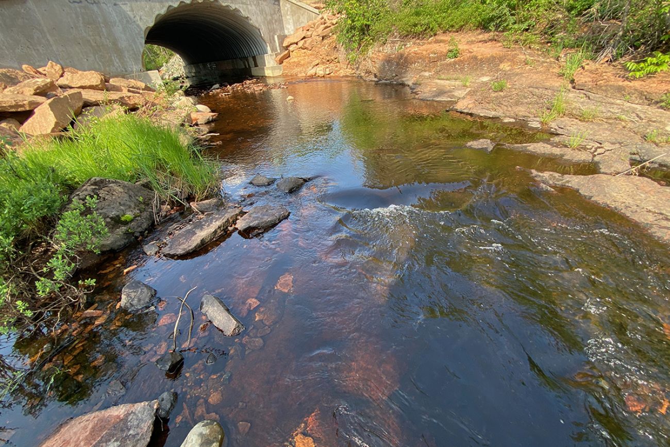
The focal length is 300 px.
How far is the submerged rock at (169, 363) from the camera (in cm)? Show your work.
Endpoints: (155, 362), (183, 362)
Physical size: about 25.1 cm
Size in pixels = 183 - 155 = 28 px
Distance = focal length * physical size / size in pixels = 300 * 25.1 / 28 = 268.9 cm
